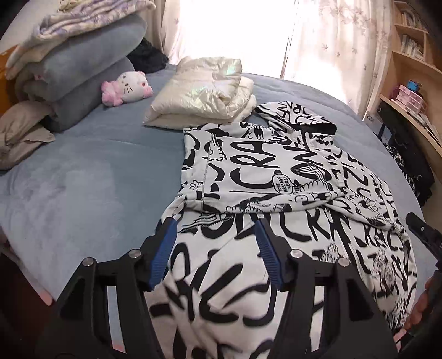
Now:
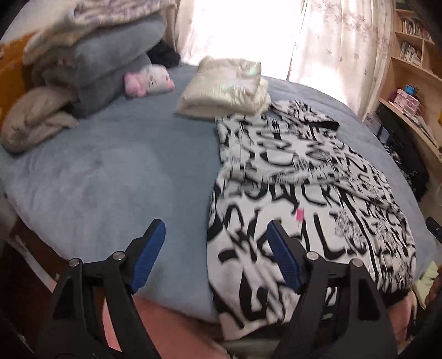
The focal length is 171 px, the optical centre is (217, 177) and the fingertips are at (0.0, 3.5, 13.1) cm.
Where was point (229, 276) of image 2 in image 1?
[162, 330]
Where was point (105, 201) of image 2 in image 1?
[59, 231]
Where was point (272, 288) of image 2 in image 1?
[211, 350]
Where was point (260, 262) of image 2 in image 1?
[198, 323]
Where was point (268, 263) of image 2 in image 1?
[208, 323]
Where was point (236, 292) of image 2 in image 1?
[169, 346]
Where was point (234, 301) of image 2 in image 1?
[167, 353]
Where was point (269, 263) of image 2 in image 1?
[210, 323]
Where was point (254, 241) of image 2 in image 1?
[197, 295]
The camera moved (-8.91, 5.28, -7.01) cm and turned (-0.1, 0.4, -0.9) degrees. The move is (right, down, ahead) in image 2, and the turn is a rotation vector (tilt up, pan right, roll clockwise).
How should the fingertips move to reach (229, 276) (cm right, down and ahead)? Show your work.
Same point in image 1: (162, 330)
Lens distortion: too large to triangulate
Depth ≈ 21.3 cm
Right of the camera ≈ 1.7 cm
Down from the camera ≈ 14.0 cm
From the fingertips = (right, down, depth) - fingertips = (1.7, 14.0, 21.3) - (0.0, 3.5, 13.1) = (1.7, 10.5, 8.2) cm
If I closed now, would that point be between the fingertips? no
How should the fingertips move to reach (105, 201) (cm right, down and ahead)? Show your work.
Same point in image 1: (59, 231)
Lens distortion: too large to triangulate
Depth ≈ 28.3 cm
Right of the camera ≈ -22.1 cm
Down from the camera ≈ 4.8 cm
From the fingertips = (right, down, depth) - fingertips = (-22.1, 4.8, 28.3) - (0.0, 3.5, 13.1) = (-22.1, 1.3, 15.2) cm
If I closed now, would that point be between the fingertips? no
